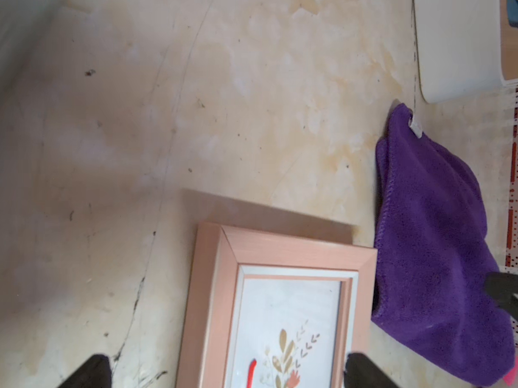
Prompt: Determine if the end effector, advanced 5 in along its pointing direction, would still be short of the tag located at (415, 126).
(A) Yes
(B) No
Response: (A)

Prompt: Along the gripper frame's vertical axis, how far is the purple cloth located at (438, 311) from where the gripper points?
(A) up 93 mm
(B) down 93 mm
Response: (B)

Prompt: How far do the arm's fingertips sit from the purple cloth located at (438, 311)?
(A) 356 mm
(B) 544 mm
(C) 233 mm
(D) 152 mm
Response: (C)

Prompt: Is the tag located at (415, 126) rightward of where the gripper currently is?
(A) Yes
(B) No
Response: (A)

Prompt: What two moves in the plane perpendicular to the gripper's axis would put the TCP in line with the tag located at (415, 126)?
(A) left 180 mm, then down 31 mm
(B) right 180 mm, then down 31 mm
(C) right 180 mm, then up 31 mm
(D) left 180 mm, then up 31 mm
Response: (C)

